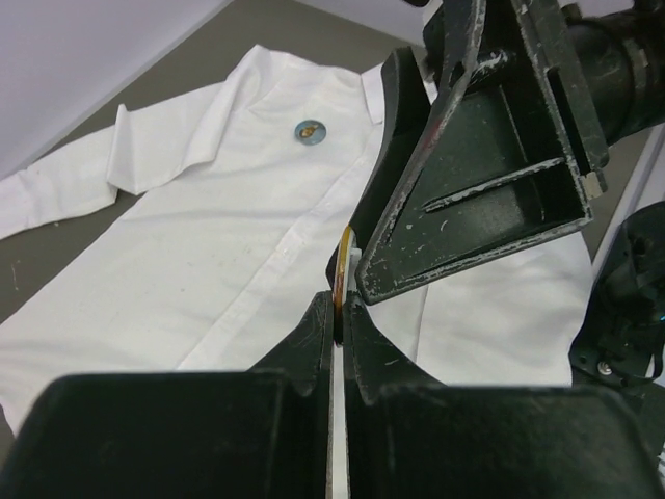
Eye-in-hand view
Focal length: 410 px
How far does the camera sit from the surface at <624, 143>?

approx. 539 millimetres

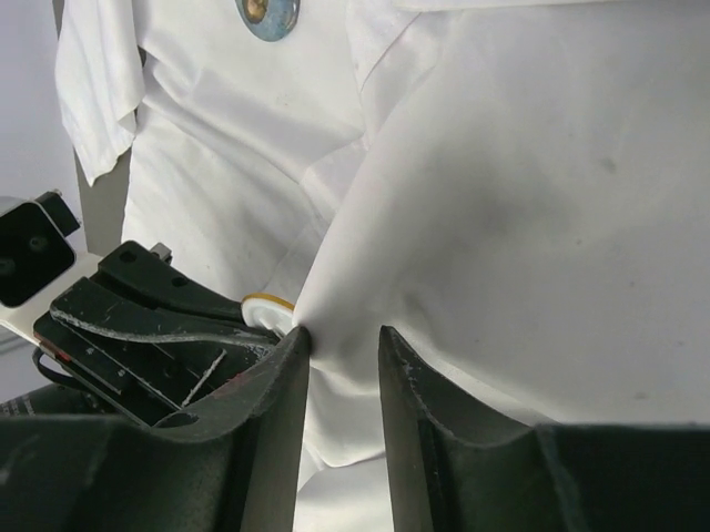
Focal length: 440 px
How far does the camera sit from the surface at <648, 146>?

approx. 117 millimetres

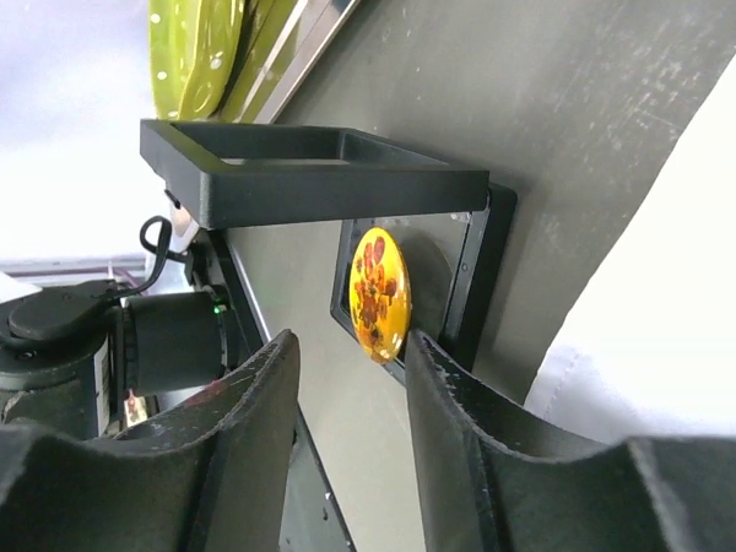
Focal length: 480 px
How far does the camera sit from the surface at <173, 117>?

approx. 344 millimetres

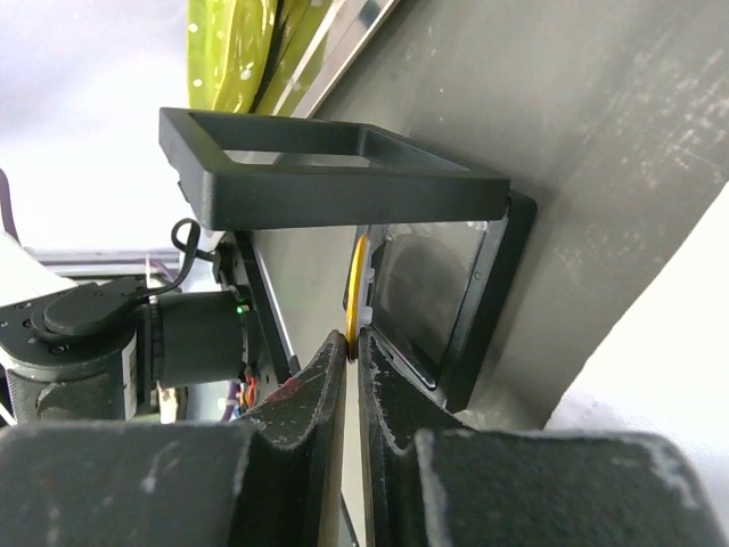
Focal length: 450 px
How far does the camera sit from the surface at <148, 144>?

approx. 515 millimetres

